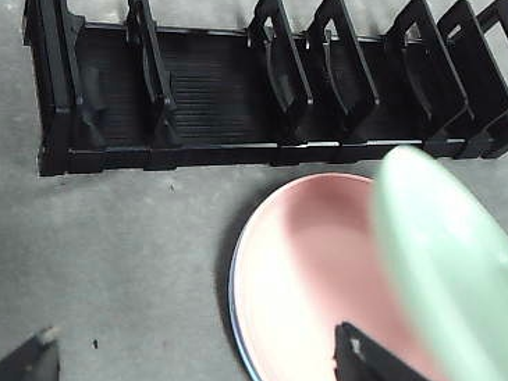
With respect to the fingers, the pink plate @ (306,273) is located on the right.
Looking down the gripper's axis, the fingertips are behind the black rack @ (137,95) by 35.3 cm.
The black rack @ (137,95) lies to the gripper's left.
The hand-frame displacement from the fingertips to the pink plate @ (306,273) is 7.5 cm right, 13.6 cm down and 29.1 cm forward.
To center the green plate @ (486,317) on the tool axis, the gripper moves 16.8 cm right and 12.8 cm down.
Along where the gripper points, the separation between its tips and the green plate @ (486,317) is 21.8 cm.
